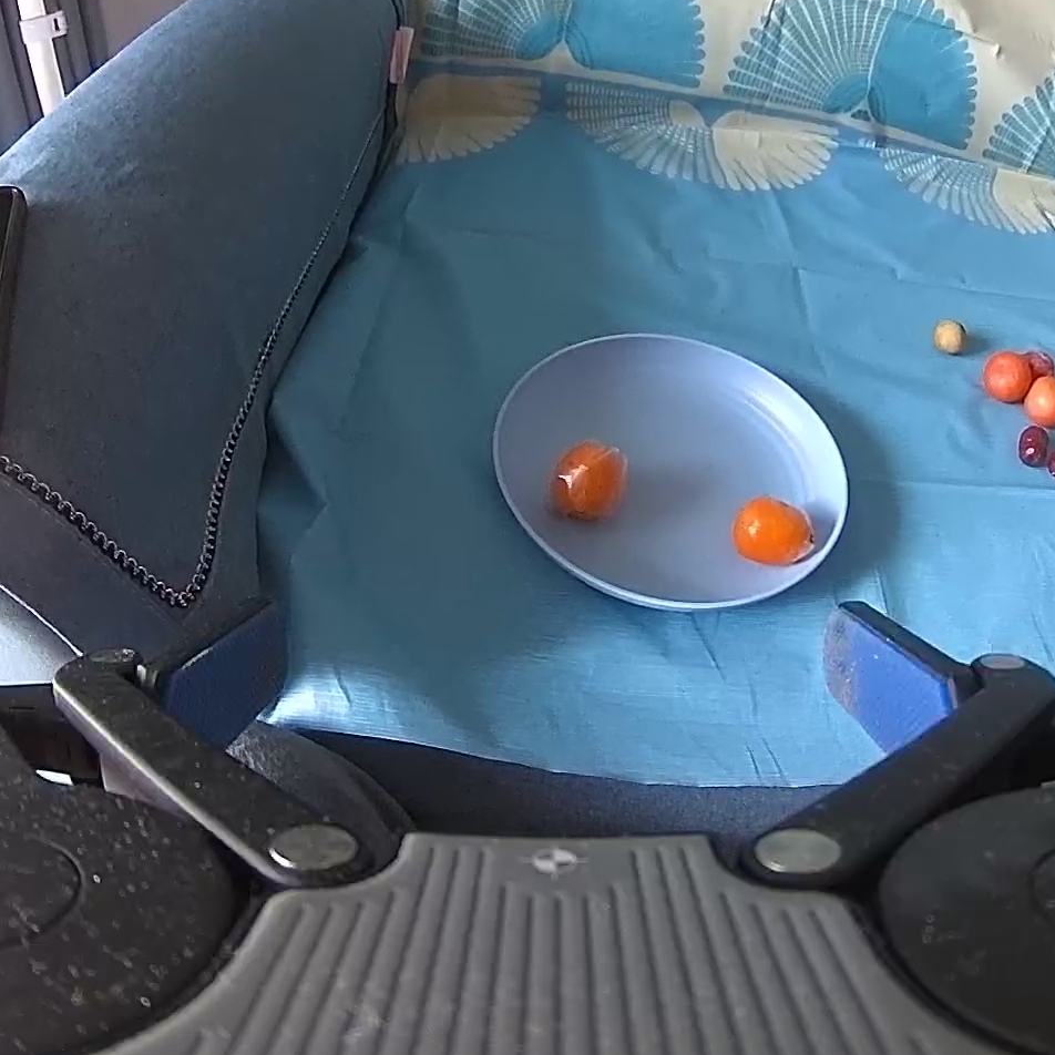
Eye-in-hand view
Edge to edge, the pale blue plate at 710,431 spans 19.6 centimetres.
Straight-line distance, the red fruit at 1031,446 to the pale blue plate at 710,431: 22.8 centimetres.
